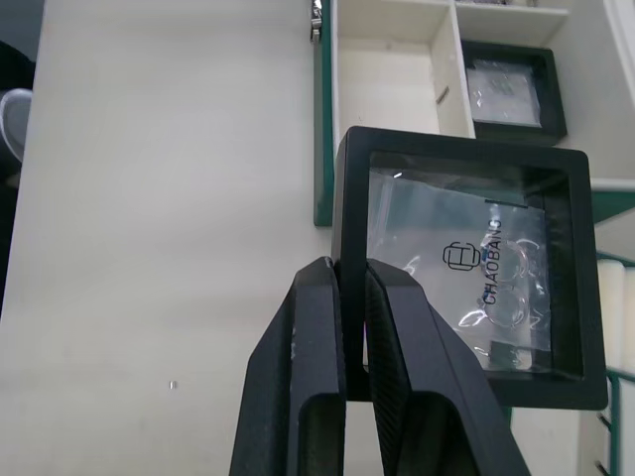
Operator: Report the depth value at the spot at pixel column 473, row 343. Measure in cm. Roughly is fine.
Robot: In this image, the depth of the spot at pixel column 473, row 343 is roughly 11 cm.
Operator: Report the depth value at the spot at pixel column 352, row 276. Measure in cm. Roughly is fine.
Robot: In this image, the depth of the spot at pixel column 352, row 276 is roughly 10 cm.
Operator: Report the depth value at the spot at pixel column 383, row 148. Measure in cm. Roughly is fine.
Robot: In this image, the depth of the spot at pixel column 383, row 148 is roughly 10 cm.
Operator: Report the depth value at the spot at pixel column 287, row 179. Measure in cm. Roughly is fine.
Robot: In this image, the depth of the spot at pixel column 287, row 179 is roughly 24 cm.
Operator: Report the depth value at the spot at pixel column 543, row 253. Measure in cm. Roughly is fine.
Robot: In this image, the depth of the spot at pixel column 543, row 253 is roughly 11 cm.
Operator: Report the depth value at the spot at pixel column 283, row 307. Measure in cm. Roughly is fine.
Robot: In this image, the depth of the spot at pixel column 283, row 307 is roughly 8 cm.
